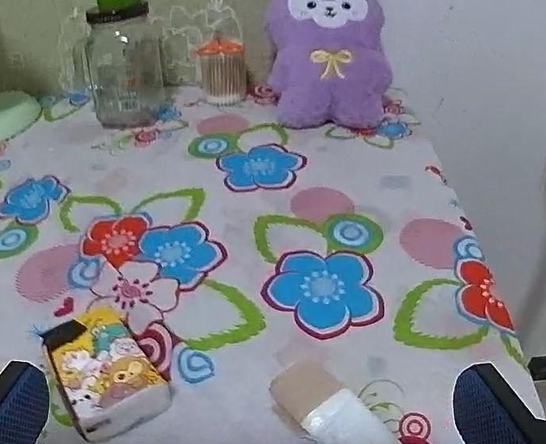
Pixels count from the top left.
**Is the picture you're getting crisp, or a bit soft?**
The picture is a bit soft, with fine details slightly blurred.

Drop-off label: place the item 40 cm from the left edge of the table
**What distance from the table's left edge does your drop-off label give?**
The label gives 40 cm.

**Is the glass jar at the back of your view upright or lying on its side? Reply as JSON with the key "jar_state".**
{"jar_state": "upright"}

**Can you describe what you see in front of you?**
A table with a flowery cloth holds a purple plush toy, a glass jar, a container of thin sticks, a cartoon-printed packet and a beige-and-white object, with dark gripper tips at the lower corners.

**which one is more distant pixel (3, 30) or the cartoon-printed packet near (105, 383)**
Pixel (3, 30).

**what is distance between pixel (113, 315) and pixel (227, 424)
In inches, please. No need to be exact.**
About 4 in.

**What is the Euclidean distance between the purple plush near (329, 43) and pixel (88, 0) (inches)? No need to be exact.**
About 13 in.

